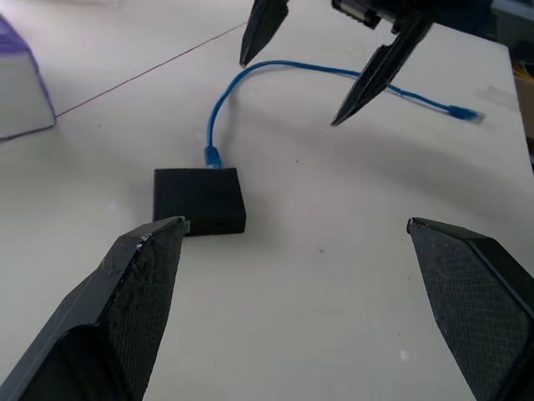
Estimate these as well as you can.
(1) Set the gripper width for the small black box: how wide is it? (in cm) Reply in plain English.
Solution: For the small black box, the width is 5.4 cm.
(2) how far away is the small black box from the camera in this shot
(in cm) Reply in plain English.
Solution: The small black box sits 20.5 cm from the camera.
